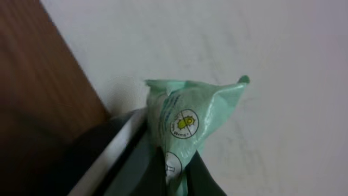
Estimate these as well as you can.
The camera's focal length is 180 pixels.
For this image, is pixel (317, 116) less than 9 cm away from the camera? No.
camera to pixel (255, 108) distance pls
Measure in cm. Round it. The camera is 19 cm from pixel (255, 108).
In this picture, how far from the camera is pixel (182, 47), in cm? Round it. The camera is 18 cm from pixel (182, 47).
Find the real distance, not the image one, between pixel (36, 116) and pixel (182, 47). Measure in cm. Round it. Somewhere around 14 cm.
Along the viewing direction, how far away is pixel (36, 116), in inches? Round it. 6 in from the camera.
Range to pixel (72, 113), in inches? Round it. The camera is 7 in from pixel (72, 113).
